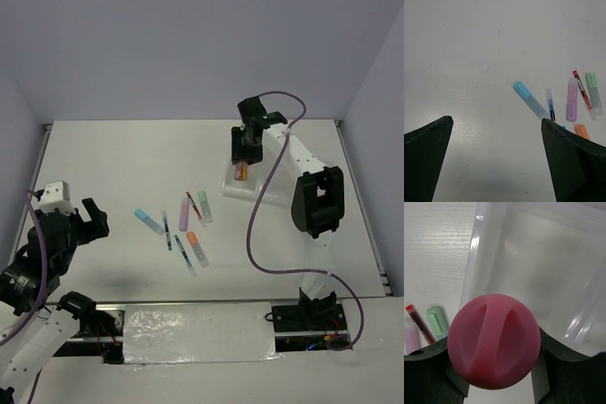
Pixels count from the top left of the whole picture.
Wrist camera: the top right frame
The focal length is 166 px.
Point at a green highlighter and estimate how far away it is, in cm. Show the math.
Location: (593, 90)
Edges: (589, 73), (599, 115)
Size in the image = √((599 - 589)² + (115 - 73)²) = 43 px
Actual size ≈ 11.7 cm
Distance = focal length × actual size / size in the image = 166 × 11.7 / 43 = 45.2 cm
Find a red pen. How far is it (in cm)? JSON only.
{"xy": [582, 90], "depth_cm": 43.9}
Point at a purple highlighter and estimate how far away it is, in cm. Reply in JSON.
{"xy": [572, 105], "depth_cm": 41.1}
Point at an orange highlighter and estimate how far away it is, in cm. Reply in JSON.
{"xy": [582, 132], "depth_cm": 39.7}
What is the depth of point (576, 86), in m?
0.436
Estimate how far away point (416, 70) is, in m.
0.367
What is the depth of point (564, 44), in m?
0.473
